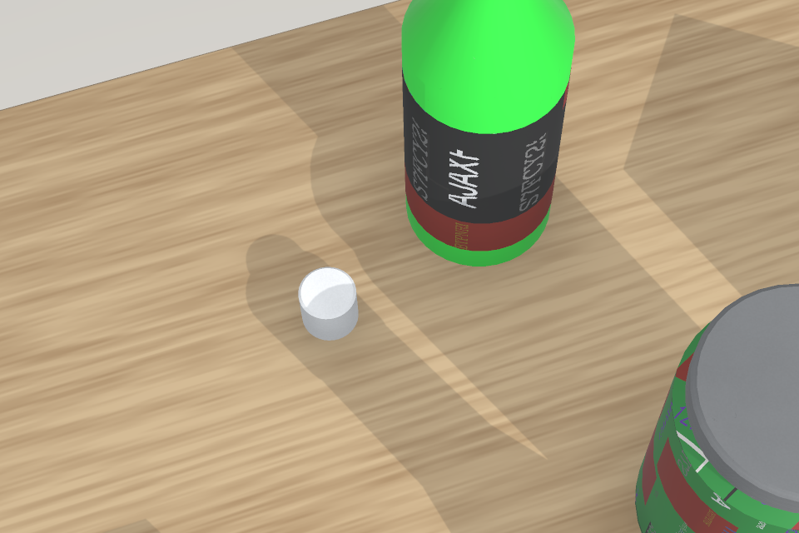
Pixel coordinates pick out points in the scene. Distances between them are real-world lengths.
Determine the distance from pixel (228, 241) to pixel (688, 332). Roughly is fine.
About 21 centimetres.
Determine the distance from pixel (62, 410) to pixel (485, 261). Roughly is fine.
About 20 centimetres.
Determine the distance from pixel (665, 526) to the cylinder at (328, 303). Roughly is fine.
About 17 centimetres.
Determine the distance from pixel (292, 396) to pixel (347, 492). Roughly is fine.
About 5 centimetres.
From the camera, how far is the cylinder at (328, 303)? Roughly is fine.
About 65 centimetres.
I need to know: is pixel (485, 261) nearer the camera than pixel (665, 526) is? Yes or no?
No.
depth of pixel (688, 332)
Roughly is fine.
About 67 centimetres.
